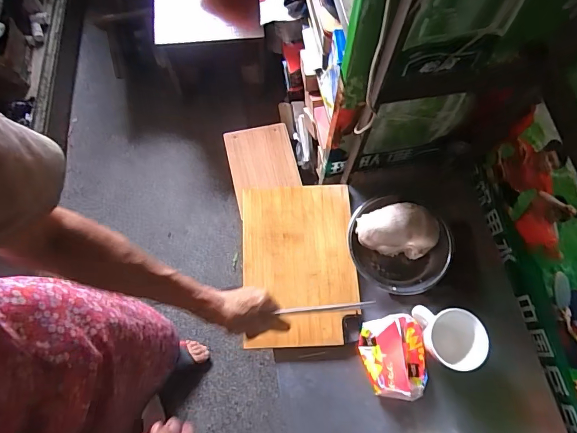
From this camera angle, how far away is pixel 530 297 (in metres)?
0.836

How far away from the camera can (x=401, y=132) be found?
884 mm

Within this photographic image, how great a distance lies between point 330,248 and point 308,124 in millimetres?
456

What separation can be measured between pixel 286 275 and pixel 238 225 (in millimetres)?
581

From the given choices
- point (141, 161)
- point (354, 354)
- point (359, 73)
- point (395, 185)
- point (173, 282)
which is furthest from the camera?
point (141, 161)

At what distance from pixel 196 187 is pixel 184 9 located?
605mm

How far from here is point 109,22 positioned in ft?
4.648

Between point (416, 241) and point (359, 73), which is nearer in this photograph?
point (359, 73)

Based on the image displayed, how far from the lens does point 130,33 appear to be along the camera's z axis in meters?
1.412

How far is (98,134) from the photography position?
1.534 metres

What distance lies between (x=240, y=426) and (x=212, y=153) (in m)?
0.894

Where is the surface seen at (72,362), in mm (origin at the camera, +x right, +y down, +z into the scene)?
(-251, 170, 461)

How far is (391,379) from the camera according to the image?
70.7 cm

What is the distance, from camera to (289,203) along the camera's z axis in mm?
842

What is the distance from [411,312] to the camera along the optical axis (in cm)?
73.7

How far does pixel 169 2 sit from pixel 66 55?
566mm

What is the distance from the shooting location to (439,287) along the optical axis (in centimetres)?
76.7

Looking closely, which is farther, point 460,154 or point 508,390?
point 460,154

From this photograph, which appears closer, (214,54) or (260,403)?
(260,403)

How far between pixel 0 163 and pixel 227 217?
1.102 m

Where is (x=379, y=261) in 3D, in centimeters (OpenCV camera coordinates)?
(18.7, 9.3, 82.0)

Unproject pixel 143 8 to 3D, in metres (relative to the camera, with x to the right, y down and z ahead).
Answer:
(-0.539, -0.772, 1.475)

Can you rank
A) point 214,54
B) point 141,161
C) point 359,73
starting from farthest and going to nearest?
point 141,161 > point 214,54 > point 359,73
